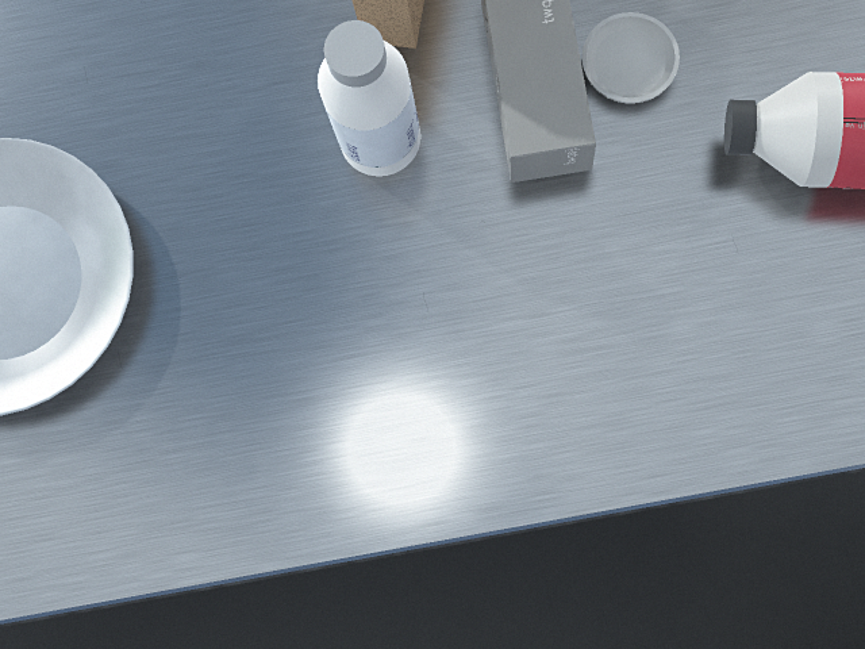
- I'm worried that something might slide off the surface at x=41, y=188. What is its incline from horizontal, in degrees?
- About 28°
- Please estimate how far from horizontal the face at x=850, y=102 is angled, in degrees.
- About 7°
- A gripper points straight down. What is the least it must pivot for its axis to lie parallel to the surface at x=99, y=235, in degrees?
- About 60°
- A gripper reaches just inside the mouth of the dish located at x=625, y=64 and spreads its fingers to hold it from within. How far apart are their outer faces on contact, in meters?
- About 0.051 m
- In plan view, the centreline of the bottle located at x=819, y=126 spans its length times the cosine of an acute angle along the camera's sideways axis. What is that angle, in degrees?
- About 4°
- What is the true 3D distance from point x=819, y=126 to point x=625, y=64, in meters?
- About 0.128 m
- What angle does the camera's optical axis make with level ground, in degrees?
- About 77°
